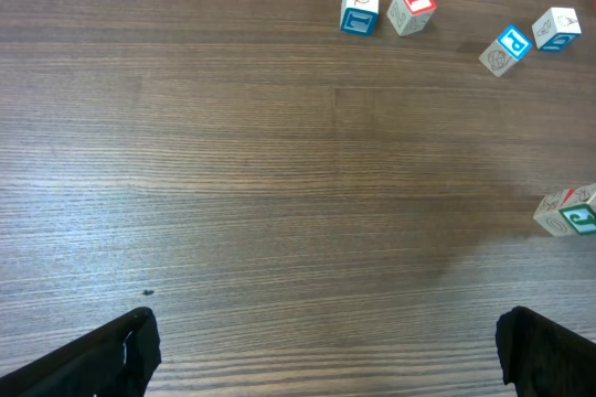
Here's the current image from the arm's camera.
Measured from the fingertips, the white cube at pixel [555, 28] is 41 centimetres away.
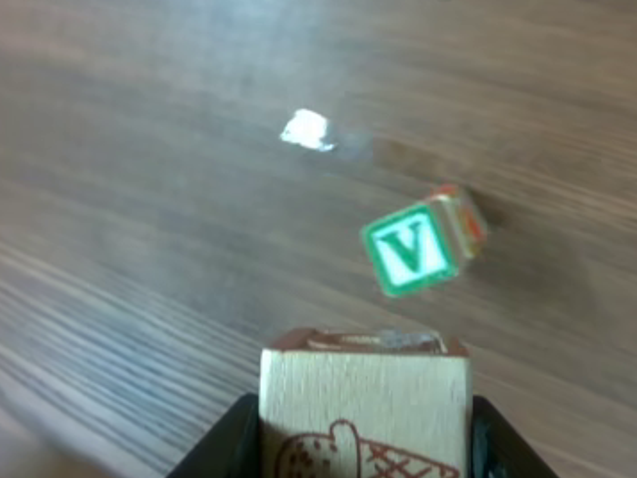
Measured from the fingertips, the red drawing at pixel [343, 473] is 1 centimetre away.
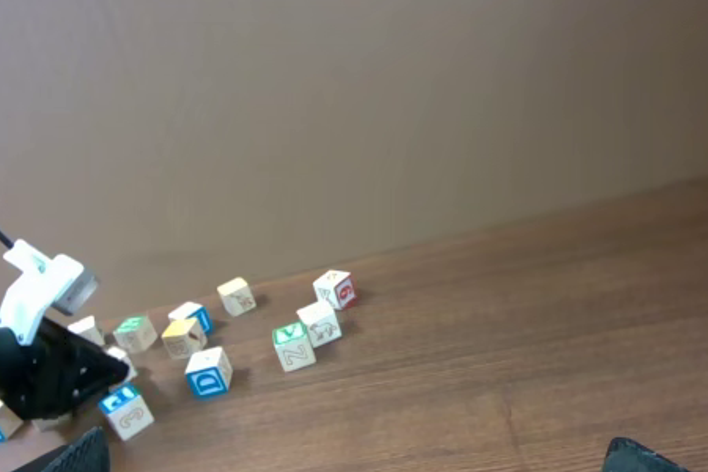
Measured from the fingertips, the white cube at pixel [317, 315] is 38 centimetres away.
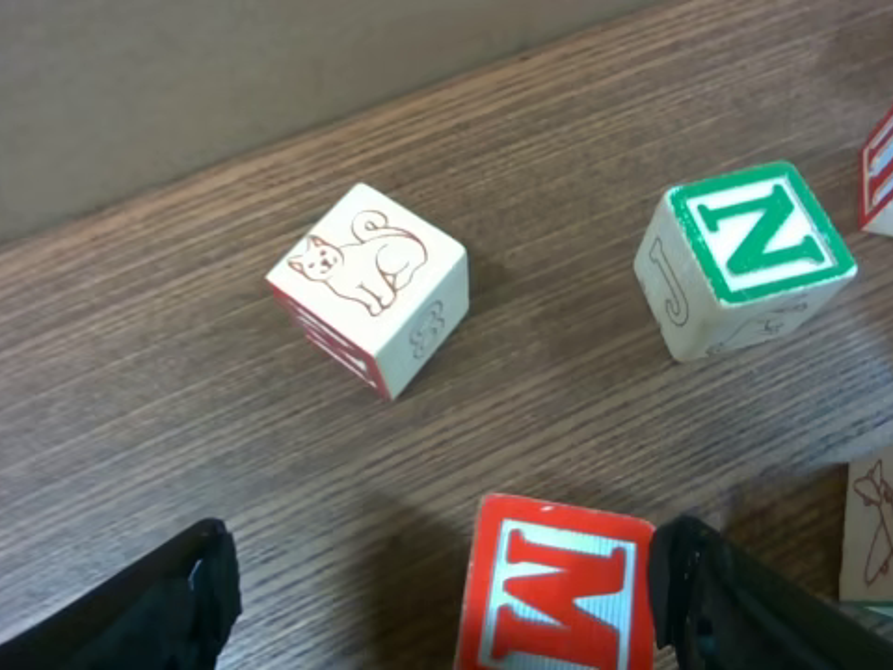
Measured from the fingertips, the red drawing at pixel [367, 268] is 6 centimetres away.
